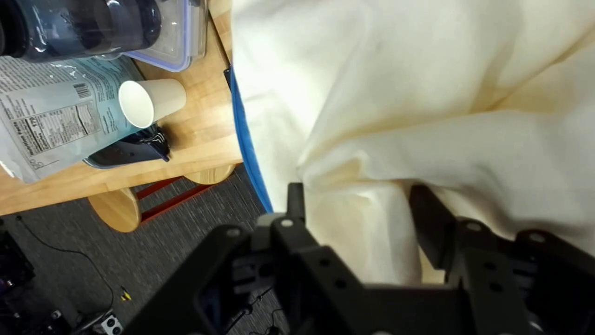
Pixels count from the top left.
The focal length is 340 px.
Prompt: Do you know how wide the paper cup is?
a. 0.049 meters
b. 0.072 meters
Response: b

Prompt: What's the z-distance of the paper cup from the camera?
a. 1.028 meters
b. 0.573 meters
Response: b

